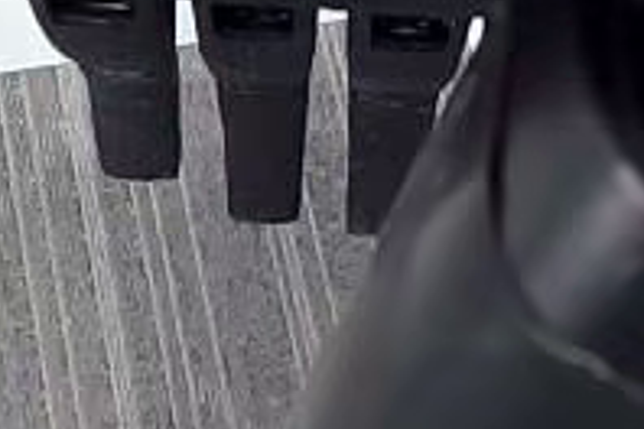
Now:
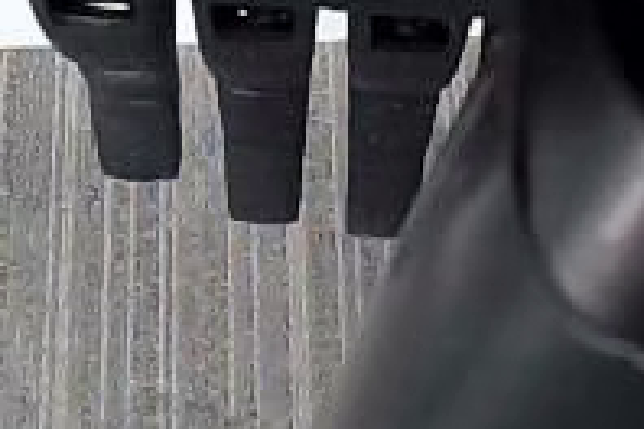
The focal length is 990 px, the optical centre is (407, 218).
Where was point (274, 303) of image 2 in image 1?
[88, 344]
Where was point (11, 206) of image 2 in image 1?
out of view
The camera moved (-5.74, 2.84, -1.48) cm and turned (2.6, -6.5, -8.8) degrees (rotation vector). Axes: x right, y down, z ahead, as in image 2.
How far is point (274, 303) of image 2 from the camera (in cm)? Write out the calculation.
Match in image 1: (88, 344)
Lens distortion: small
With the camera's turn undone = (88, 344) rotated by (-2.6, 6.5, 8.8) degrees = (188, 345)
Shift in x = 188 - 274 = -86 px
Pixels from centre = 188 - 407 = -219 px
Depth = (focal length × move right - pixels from centre × move ahead) / shift = (990 × (-5.74) - (-219) × (-1.48)) / (-86) = (-5682.6 - 324.12) / (-86) = -6006.72 / (-86) = 69.8 cm
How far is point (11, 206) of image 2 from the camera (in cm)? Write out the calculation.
Match in image 1: out of view, so can't triangulate
Estimated depth ≈ 73.2 cm
